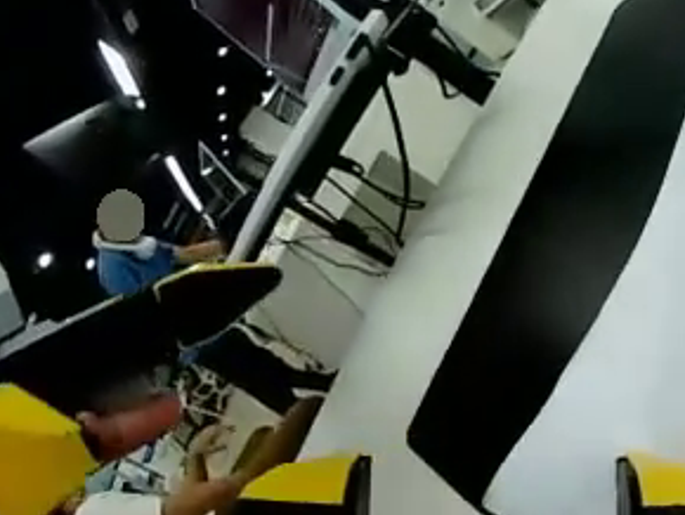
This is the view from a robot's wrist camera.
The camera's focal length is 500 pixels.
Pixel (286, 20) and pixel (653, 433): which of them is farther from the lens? Comparing pixel (286, 20) with pixel (653, 433), the object at greater depth is pixel (286, 20).
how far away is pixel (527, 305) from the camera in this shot Looking through the camera, pixel (527, 305) is about 201 mm away.
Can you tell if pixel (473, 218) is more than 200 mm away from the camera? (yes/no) Yes
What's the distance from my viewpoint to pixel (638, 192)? The z-distance from the camera to pixel (638, 192) is 167 mm.
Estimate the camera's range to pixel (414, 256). From the lens, pixel (414, 256) is about 388 mm away.
